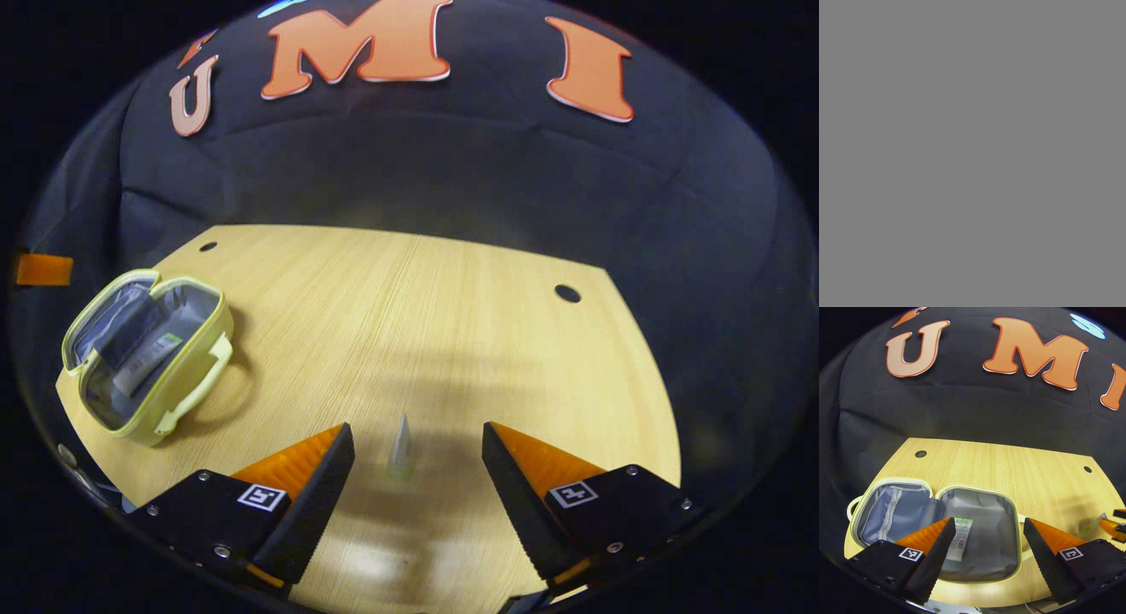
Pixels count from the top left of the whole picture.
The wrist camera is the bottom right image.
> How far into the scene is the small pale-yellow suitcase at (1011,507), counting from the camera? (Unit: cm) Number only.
35.8
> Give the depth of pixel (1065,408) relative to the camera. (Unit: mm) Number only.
461
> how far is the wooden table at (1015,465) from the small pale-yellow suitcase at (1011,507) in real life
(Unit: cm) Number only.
28.9
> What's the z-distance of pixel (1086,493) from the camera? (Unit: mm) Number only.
438
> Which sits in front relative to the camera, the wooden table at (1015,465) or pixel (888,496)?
pixel (888,496)
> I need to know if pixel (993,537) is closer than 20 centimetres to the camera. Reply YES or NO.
NO
